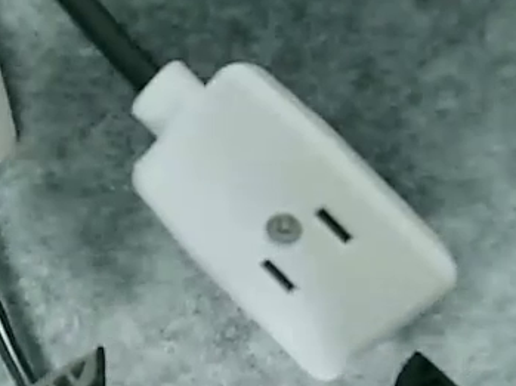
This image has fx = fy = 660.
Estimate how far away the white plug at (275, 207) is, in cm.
11.4
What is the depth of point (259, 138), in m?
0.109
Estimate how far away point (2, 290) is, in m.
0.148
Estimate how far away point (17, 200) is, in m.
0.139
